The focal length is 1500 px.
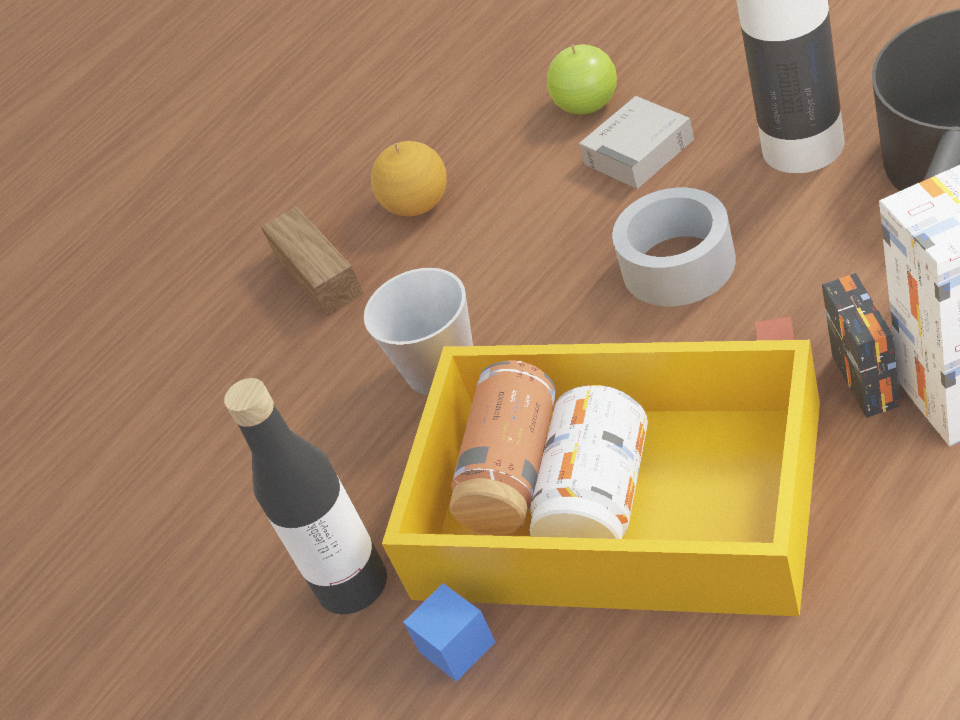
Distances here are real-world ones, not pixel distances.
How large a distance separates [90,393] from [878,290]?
73.8 centimetres

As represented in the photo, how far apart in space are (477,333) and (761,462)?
30.8 centimetres

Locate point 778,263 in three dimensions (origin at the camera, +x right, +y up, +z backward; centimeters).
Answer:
(26.2, 8.5, -131.9)

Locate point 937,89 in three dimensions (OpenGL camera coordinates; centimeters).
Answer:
(42.5, 25.1, -139.5)

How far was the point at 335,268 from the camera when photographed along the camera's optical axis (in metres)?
1.41

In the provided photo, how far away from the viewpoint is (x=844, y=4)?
1547mm

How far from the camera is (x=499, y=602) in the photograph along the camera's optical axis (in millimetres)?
1150

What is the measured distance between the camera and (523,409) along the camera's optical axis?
45.72 inches

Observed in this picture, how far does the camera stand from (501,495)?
3.658 ft

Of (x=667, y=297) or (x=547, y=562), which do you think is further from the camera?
(x=667, y=297)

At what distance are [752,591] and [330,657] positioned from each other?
0.33 metres

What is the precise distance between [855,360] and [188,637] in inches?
22.44

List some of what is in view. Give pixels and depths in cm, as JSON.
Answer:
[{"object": "bottle", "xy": [307, 505], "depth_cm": 108.9}, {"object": "cube", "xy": [449, 632], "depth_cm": 109.4}]

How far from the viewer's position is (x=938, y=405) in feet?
3.68

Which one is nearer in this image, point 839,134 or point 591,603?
point 591,603

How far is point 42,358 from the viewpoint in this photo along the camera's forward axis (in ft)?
4.93

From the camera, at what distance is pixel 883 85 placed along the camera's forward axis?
1343 mm

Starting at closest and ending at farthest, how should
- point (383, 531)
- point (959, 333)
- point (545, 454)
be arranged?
1. point (959, 333)
2. point (545, 454)
3. point (383, 531)
